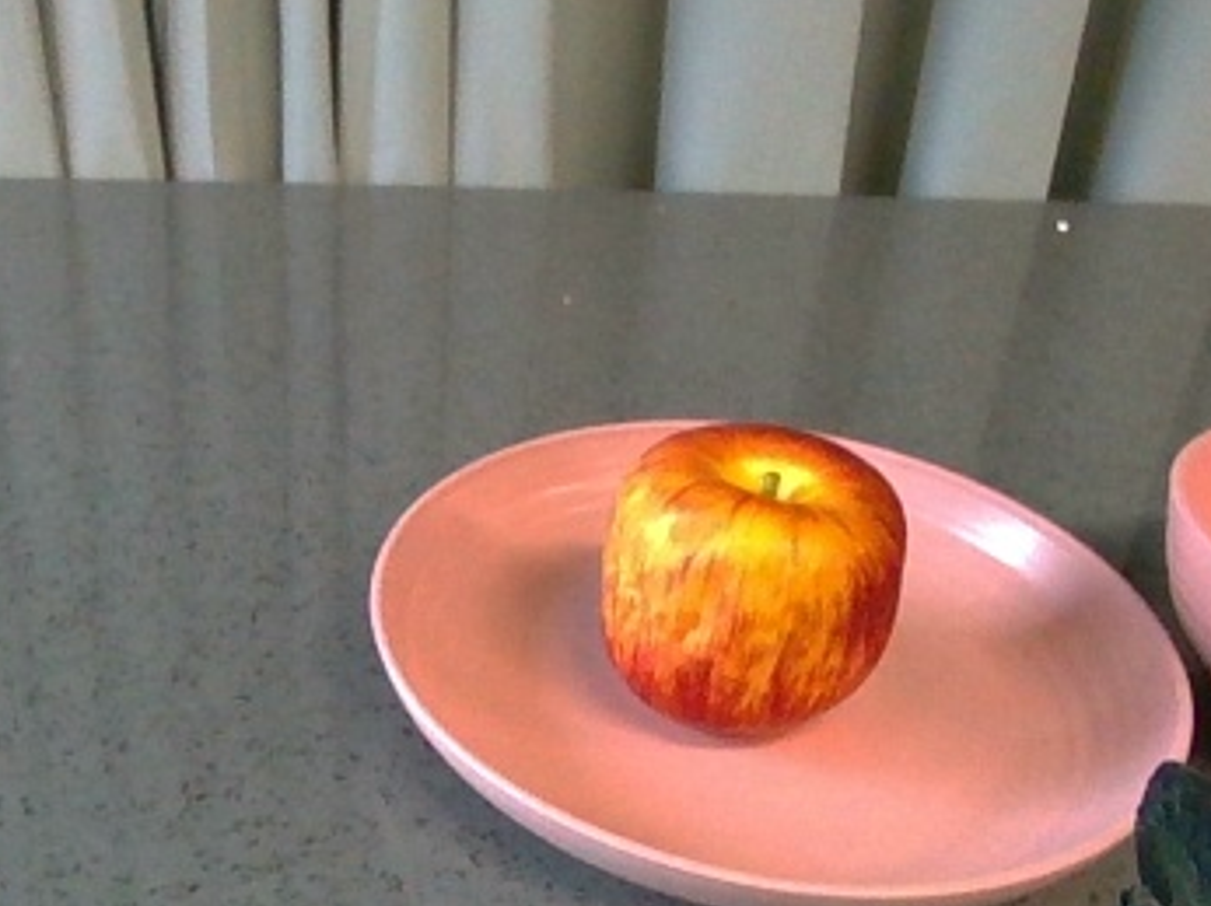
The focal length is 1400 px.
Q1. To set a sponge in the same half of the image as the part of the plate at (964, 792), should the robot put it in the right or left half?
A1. right

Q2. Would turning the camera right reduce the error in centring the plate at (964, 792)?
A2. yes

